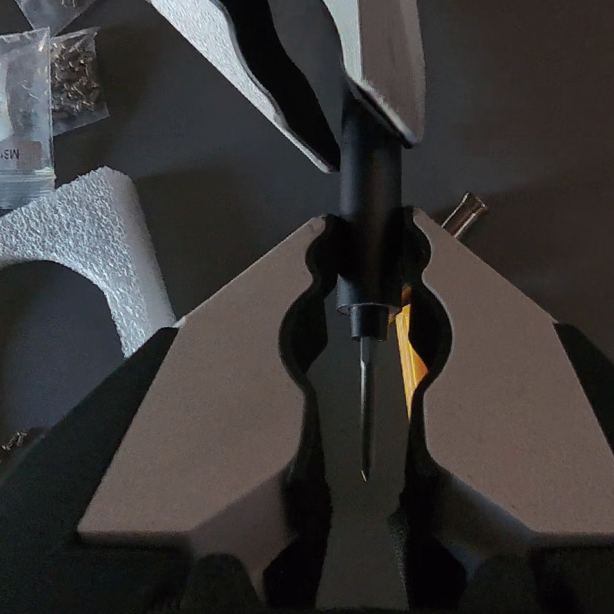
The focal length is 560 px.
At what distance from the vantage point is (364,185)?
139 mm

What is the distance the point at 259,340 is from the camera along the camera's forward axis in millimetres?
94

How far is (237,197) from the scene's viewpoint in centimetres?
18.8

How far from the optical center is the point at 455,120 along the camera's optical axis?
164 millimetres

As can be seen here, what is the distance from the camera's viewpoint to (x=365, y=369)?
140mm

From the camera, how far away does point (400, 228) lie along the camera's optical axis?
14.1 cm

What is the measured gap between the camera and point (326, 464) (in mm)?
169

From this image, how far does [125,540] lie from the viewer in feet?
0.226

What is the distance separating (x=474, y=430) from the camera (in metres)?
0.075

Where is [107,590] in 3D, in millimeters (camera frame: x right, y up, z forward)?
(-20, -30, 64)
